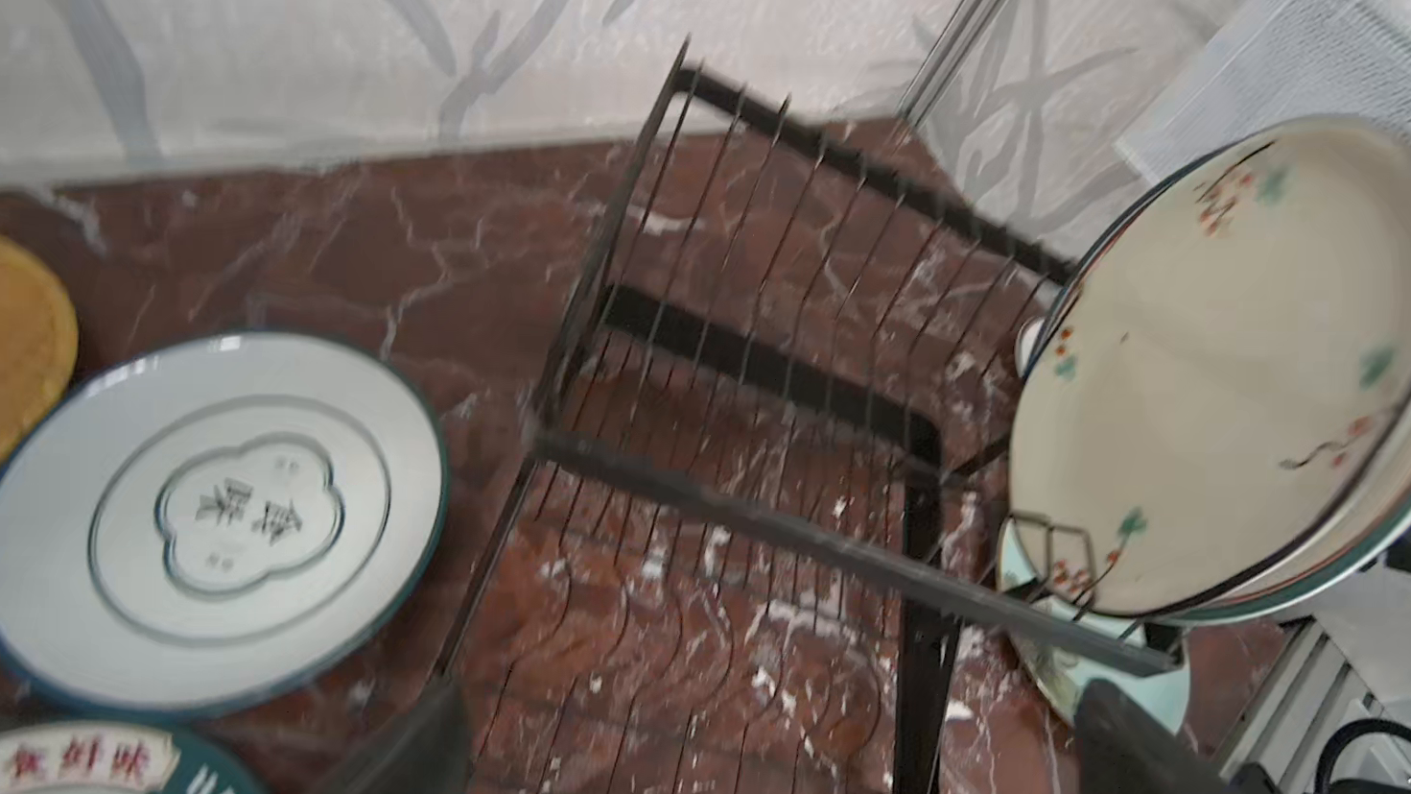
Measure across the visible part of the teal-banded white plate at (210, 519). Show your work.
Actual span ≈ 19.3 cm
Opposite edges: (149, 356), (269, 696)
Apparent span = sqrt((269 - 149)^2 + (696 - 356)^2) = 361 px
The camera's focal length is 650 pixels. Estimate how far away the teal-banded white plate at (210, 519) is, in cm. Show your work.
Distance from the camera = focal length * actual span / apparent span = 650 * 19.3 / 361 = 34.8 cm
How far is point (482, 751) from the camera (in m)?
0.353
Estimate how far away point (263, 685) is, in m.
0.320
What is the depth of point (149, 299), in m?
0.402
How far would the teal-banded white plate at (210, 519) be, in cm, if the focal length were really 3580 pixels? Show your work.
Distance from the camera = focal length * actual span / apparent span = 3580 * 19.3 / 361 = 191.4 cm
